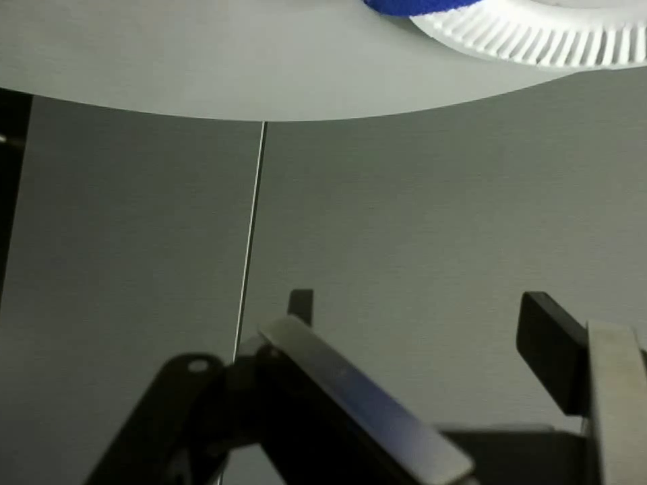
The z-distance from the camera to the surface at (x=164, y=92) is 51 cm.
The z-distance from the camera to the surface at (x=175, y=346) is 105 cm.
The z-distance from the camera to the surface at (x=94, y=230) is 125 cm.
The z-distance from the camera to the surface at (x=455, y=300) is 73 cm.
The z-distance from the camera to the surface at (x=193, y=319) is 103 cm.
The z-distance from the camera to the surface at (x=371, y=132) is 84 cm.
